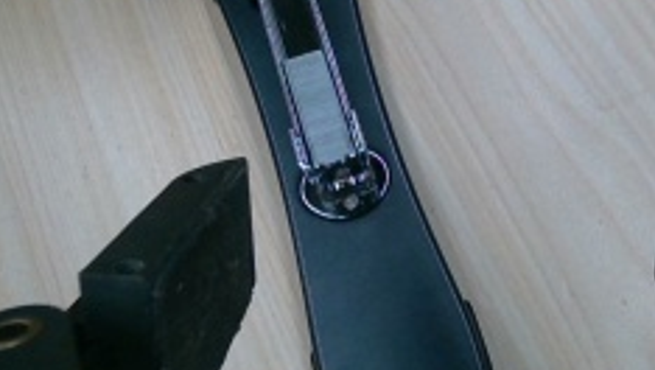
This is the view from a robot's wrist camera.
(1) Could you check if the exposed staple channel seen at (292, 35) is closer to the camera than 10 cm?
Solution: no
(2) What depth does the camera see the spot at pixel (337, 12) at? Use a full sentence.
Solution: From the lens, the spot at pixel (337, 12) is about 20.5 cm away.
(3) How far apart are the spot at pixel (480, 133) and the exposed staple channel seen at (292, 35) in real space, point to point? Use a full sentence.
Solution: A string stretched from the spot at pixel (480, 133) to the exposed staple channel seen at (292, 35) would measure 7.2 cm.
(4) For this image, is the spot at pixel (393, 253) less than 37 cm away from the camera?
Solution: yes
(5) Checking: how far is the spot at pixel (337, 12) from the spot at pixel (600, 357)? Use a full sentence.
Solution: In the real scene, the spot at pixel (337, 12) and the spot at pixel (600, 357) are separated by 14.0 cm, point to point.
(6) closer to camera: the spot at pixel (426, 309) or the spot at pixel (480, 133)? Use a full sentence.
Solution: In the depth comparison of the spot at pixel (426, 309) and the spot at pixel (480, 133), the closer one is the spot at pixel (426, 309).
